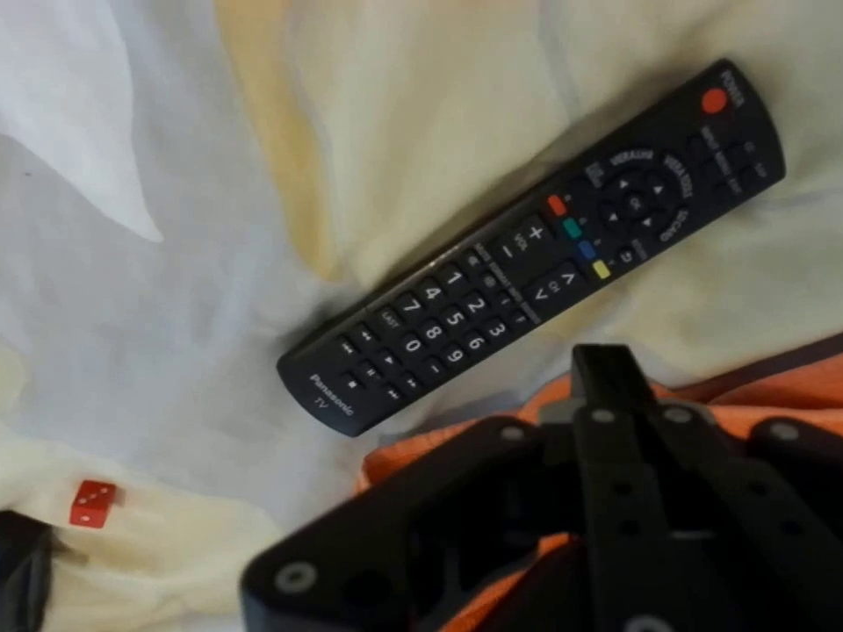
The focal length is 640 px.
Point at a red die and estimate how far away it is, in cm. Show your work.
Location: (93, 503)
Edges: (83, 526), (101, 482)
Size in the image = √((101 − 83)² + (526 − 482)²) = 48 px
Physical size ≈ 2.1 cm
Depth = focal length × physical size / size in the image = 640 × 2.1 / 48 = 28.0 cm
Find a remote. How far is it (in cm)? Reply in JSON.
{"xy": [462, 264], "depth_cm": 24.5}
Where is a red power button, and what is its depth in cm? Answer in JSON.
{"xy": [712, 101], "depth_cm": 21.8}
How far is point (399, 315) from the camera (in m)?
0.254
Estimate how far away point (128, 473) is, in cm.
30.6
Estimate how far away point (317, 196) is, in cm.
24.3
